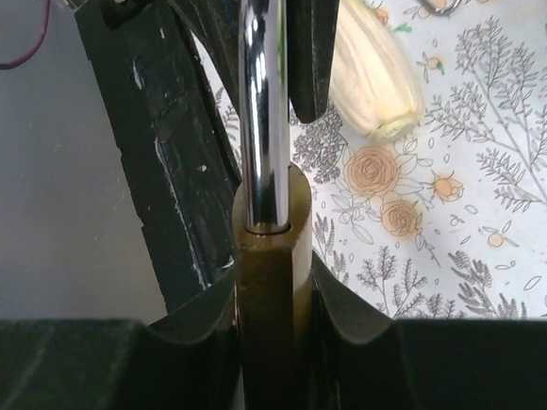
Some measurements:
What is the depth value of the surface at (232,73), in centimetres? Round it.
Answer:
9 centimetres
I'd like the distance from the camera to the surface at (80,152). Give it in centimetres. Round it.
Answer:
43 centimetres
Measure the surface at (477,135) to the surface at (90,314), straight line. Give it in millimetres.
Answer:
433 millimetres
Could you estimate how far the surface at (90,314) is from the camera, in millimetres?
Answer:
430 millimetres
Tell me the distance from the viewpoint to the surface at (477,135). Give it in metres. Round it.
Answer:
0.25 metres
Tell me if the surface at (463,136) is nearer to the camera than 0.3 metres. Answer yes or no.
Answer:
yes
